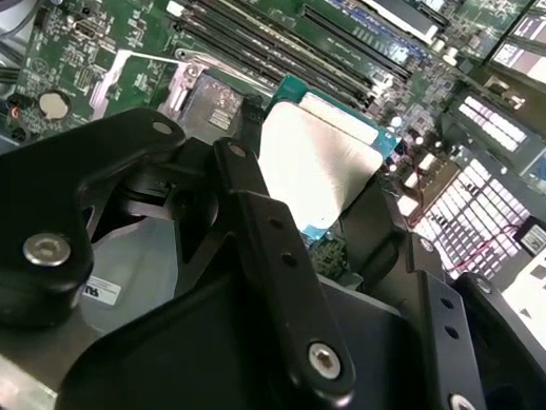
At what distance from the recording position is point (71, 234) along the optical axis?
0.066 metres

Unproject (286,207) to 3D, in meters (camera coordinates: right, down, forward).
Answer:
(0.003, 0.000, 0.093)

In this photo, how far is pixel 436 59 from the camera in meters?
0.234

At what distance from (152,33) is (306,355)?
276 mm

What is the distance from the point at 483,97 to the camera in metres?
0.270

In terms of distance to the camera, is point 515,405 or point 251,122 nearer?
point 515,405

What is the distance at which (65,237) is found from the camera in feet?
0.216

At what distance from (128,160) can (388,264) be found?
0.253 ft

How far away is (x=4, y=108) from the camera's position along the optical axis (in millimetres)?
322

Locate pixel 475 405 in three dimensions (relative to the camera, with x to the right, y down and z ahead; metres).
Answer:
(0.034, 0.033, 0.070)

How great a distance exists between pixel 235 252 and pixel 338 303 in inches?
0.92

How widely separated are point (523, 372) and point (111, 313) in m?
0.215

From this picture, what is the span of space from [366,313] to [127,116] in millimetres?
71

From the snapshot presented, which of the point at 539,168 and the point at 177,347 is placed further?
the point at 539,168

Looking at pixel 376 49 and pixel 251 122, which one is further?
pixel 376 49

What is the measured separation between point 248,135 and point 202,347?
0.238ft

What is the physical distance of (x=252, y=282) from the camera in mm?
75

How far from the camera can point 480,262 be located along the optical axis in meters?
0.240

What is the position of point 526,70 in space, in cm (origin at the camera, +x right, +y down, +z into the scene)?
(18.8, -10.0, 30.1)

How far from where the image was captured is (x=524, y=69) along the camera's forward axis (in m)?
0.300

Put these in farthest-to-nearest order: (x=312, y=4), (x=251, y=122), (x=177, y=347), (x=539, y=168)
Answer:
(x=312, y=4) → (x=539, y=168) → (x=251, y=122) → (x=177, y=347)

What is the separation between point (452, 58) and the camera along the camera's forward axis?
22.5cm

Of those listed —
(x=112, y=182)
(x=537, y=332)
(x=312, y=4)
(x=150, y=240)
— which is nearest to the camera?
(x=112, y=182)
